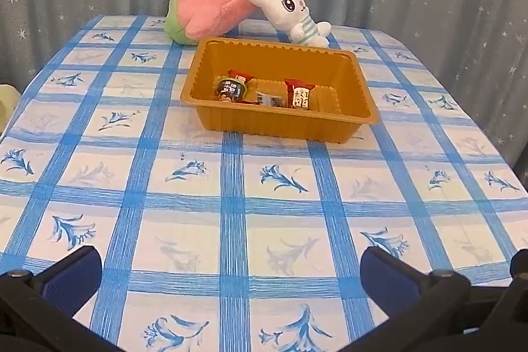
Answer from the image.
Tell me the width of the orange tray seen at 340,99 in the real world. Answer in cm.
The orange tray seen at 340,99: about 27.5 cm.
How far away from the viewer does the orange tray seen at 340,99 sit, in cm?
Depth: 65.9 cm.
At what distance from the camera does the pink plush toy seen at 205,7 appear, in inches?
Estimated at 29.6 in.
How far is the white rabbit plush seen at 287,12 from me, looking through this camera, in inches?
Its depth is about 29.2 in.
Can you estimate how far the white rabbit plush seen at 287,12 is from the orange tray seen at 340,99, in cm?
roughly 21.6 cm
